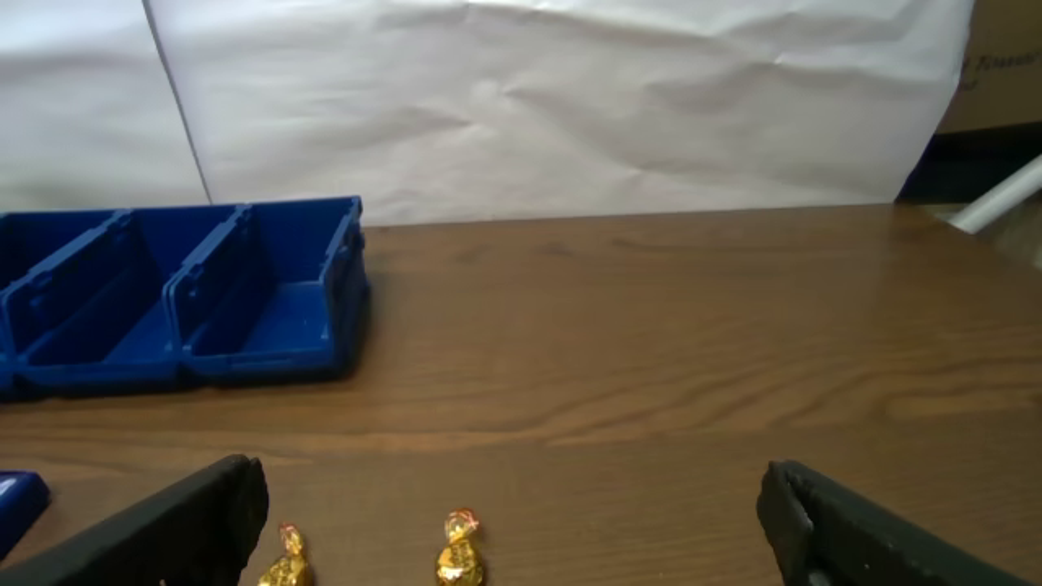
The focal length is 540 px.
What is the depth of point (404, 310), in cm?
45.7
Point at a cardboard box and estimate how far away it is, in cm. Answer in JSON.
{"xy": [1002, 65], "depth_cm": 59.8}
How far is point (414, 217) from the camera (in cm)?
60.3
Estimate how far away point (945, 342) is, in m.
0.41
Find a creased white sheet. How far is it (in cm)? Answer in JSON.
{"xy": [554, 98], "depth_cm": 55.0}
